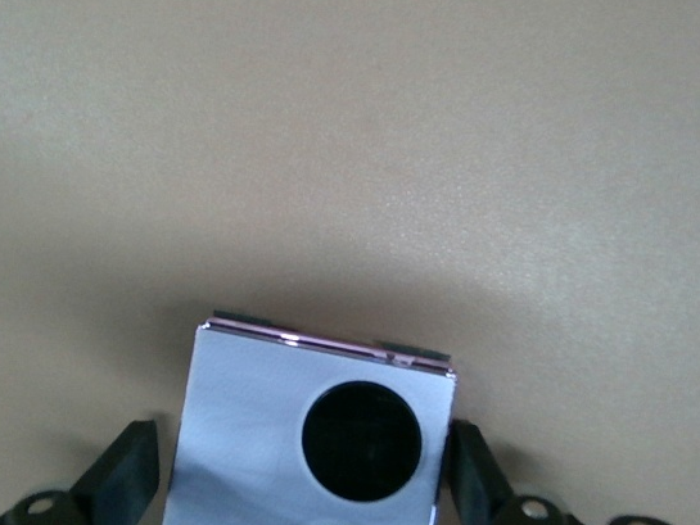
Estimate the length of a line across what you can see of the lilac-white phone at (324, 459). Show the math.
Real span ≈ 7.2 cm
Edge pixels: (178, 435), (439, 478)
Span in the image = √((439 − 178)² + (478 − 435)²) = 265 px
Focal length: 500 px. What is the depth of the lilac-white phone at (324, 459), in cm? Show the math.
Depth = focal length × real span ÷ span in the image = 500 × 7.2 ÷ 265 = 13.6 cm
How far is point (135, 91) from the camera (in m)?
0.163
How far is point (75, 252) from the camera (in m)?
0.163
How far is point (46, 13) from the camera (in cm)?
16.8
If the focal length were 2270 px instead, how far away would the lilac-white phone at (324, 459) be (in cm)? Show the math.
Depth = focal length × real span ÷ span in the image = 2270 × 7.2 ÷ 265 = 61.7 cm
